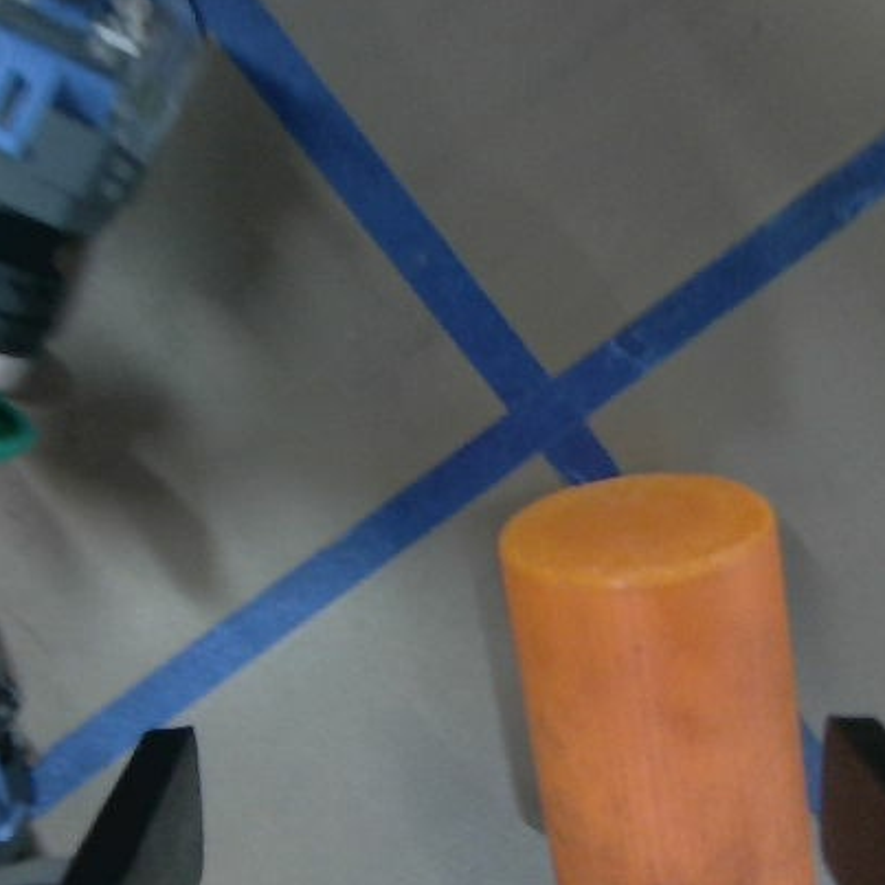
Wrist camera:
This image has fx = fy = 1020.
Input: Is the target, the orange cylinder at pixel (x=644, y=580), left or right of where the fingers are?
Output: That's right.
